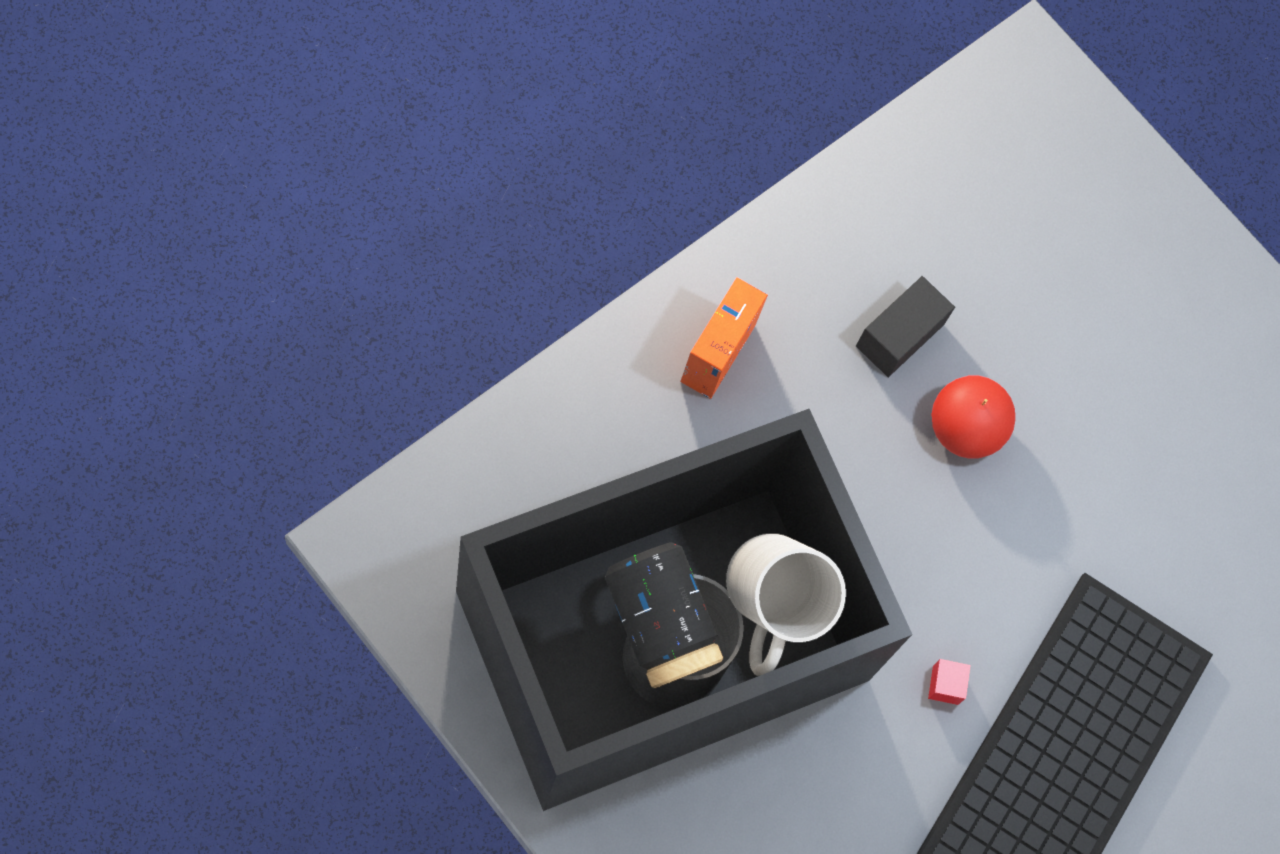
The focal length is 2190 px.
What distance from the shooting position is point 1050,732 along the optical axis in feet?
6.09

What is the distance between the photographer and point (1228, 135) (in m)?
2.81

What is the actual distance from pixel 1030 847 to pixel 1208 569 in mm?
306

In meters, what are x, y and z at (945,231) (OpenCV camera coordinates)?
(0.281, -0.180, 2.016)

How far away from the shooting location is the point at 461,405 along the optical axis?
2590mm

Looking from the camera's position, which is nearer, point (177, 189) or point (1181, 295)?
point (1181, 295)

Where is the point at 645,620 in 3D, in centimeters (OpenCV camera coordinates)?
(0.4, 14.9, 168.2)

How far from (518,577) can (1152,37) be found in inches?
55.82

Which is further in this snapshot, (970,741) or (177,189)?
(177,189)

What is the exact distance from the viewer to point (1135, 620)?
1894 millimetres

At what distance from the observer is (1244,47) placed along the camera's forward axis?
2859 mm

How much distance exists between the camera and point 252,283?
8.575 feet

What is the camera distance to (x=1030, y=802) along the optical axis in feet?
6.01

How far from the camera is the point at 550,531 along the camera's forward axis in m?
1.74

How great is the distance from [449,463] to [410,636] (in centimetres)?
15.7

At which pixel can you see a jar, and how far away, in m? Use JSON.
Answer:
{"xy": [663, 613], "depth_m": 1.679}

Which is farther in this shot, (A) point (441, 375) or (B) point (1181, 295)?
(A) point (441, 375)

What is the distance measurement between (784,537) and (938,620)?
0.22 m
